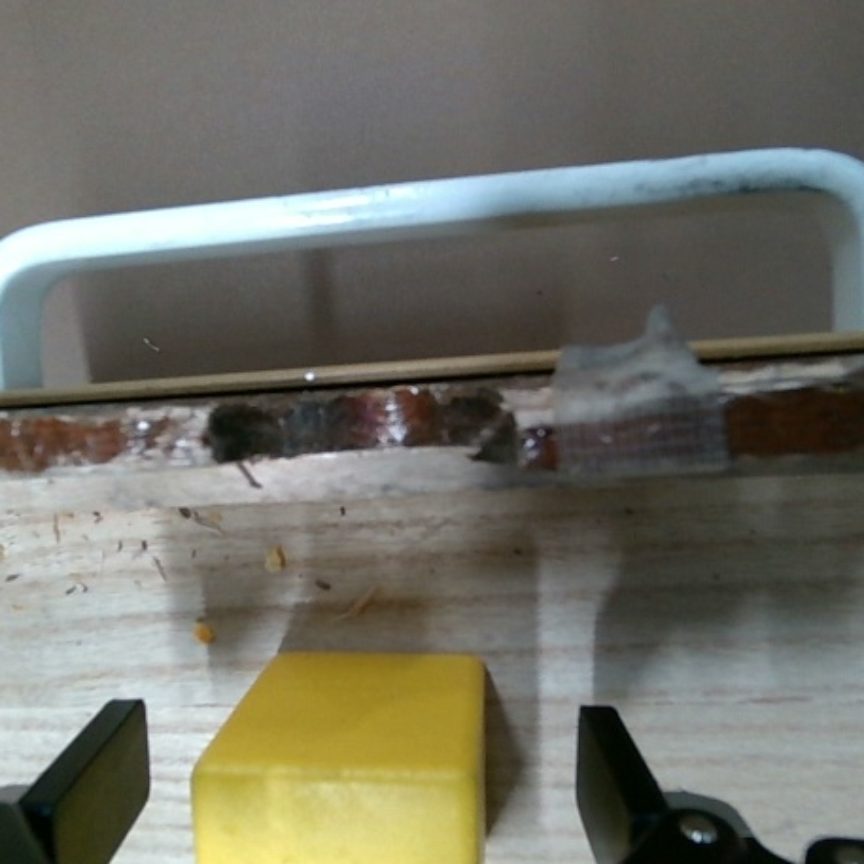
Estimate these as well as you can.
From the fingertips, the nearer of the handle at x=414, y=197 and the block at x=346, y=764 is the block.
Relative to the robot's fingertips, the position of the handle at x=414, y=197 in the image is higher.
